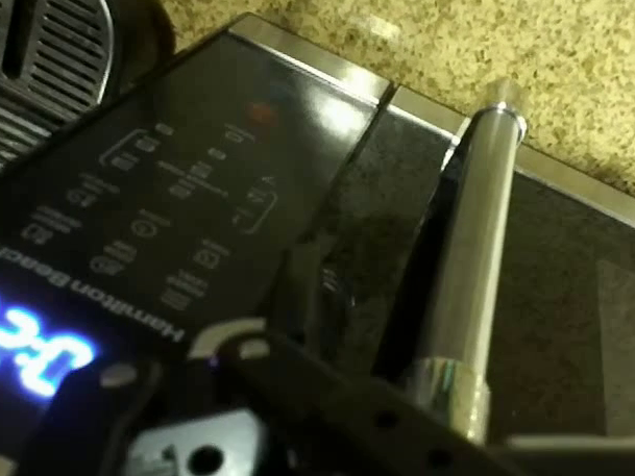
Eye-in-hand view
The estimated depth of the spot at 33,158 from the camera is 0.217 m.
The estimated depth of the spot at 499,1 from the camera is 0.334 m.
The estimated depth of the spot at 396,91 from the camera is 0.336 m.
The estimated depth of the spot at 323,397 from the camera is 0.100 m.
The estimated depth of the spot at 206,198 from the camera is 0.229 m.
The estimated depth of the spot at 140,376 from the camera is 0.111 m.
